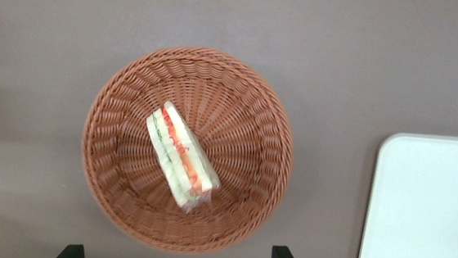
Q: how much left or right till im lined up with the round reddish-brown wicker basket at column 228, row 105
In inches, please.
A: right: 2.0 inches
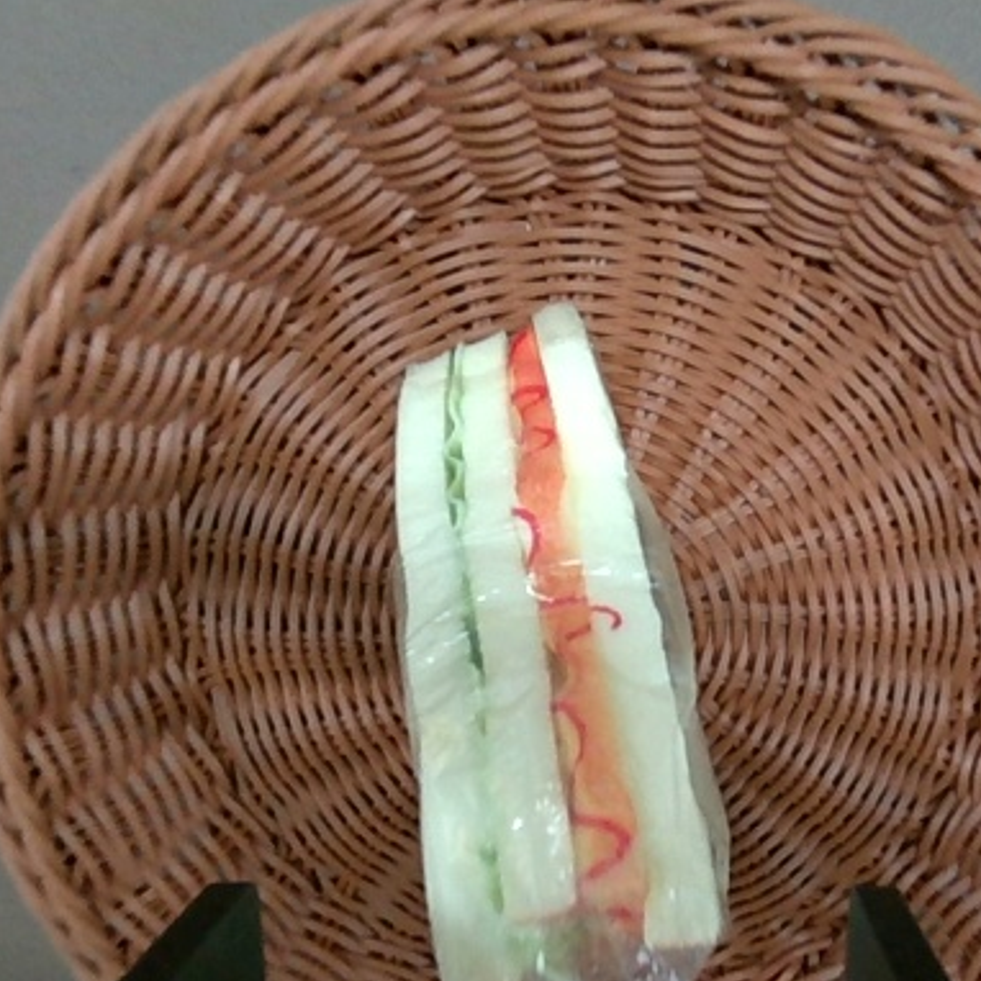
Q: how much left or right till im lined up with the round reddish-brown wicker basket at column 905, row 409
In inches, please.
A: right: 3.3 inches
